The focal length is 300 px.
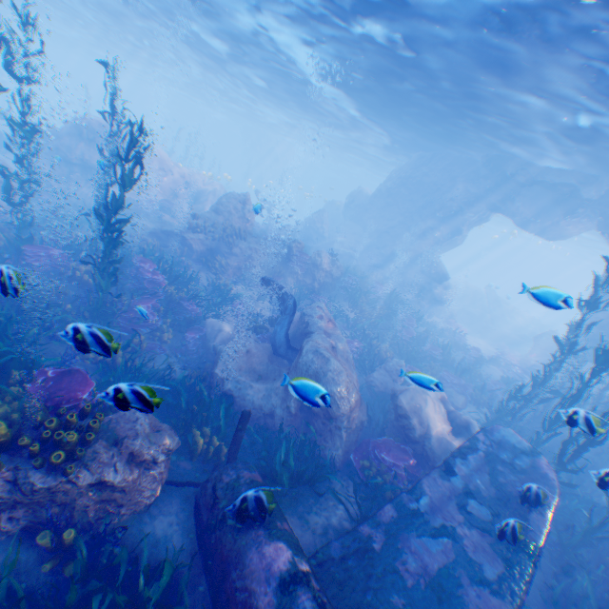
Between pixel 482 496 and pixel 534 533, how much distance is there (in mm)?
922

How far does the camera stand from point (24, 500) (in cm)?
433

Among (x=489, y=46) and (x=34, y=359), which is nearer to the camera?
(x=34, y=359)

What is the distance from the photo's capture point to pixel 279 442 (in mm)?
7668

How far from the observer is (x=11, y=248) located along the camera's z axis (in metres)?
11.0

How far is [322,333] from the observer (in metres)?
10.9

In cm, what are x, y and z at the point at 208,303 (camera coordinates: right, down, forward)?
(-401, -6, 1276)

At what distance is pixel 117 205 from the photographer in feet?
26.2

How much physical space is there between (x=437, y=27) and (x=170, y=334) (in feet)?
47.4

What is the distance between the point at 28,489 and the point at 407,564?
617 cm

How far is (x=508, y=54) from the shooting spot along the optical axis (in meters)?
10.6

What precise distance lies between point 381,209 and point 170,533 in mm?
29683

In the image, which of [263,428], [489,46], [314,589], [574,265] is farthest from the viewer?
[574,265]

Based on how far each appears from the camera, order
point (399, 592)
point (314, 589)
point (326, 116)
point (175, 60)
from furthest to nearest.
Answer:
point (175, 60) > point (326, 116) > point (399, 592) > point (314, 589)

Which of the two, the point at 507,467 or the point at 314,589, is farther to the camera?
the point at 507,467

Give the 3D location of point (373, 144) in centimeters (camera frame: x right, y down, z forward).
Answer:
(705, -1639, 3112)

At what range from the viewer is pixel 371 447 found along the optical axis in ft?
27.4

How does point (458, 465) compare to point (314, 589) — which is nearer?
point (314, 589)

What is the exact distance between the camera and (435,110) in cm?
1748

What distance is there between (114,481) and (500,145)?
938 inches

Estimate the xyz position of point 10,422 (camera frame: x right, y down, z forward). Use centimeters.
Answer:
(-463, 187, 480)

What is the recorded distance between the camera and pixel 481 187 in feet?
75.0

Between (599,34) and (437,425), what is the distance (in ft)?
38.6
